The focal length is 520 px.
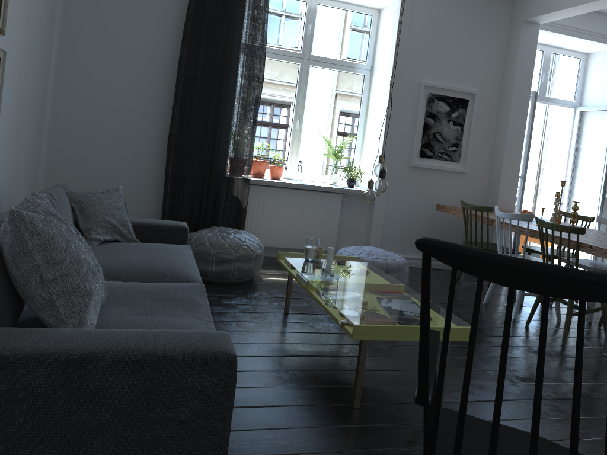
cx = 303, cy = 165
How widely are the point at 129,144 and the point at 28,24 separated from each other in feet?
4.95

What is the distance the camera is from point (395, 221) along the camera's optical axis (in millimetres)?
5496

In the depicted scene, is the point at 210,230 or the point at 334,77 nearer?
the point at 210,230

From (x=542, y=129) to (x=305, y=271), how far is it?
1063cm

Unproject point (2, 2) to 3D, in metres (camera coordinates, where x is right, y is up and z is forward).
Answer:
(-1.59, 0.86, 2.75)

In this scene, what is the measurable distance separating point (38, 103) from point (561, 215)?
174 inches

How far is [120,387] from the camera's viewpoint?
148 centimetres

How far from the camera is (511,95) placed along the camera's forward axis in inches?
220

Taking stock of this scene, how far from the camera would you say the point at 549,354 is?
11.1 feet

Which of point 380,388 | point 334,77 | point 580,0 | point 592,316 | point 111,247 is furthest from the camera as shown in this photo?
point 334,77

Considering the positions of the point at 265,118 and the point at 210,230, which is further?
the point at 265,118

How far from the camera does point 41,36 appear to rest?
12.5 ft

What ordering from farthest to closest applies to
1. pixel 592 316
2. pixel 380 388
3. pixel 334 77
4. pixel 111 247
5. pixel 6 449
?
pixel 334 77
pixel 592 316
pixel 111 247
pixel 380 388
pixel 6 449

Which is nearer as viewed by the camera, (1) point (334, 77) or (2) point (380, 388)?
(2) point (380, 388)

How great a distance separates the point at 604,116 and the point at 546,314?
1729cm

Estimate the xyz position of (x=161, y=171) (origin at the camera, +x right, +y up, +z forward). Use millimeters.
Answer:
(-1303, -57, 4791)

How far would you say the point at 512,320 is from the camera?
159 inches

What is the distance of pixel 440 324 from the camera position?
7098 mm

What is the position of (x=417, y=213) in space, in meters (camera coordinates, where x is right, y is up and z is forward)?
(1.22, -0.51, 5.56)

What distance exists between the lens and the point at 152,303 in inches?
89.2

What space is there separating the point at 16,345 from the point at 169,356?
1.37ft

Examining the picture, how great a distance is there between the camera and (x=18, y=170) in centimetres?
355

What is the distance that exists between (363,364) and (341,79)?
3.87m
